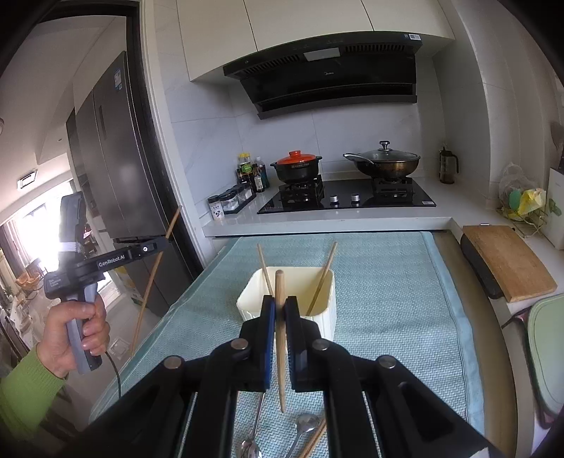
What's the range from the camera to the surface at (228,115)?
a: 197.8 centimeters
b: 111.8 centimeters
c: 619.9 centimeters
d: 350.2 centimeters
b
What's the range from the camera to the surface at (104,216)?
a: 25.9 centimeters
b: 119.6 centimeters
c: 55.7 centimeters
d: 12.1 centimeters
b
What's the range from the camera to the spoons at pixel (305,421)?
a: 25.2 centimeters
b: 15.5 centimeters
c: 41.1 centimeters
a
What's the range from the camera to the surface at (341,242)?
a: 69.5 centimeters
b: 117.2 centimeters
a
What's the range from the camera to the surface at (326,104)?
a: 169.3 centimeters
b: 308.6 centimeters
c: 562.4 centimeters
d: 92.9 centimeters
d
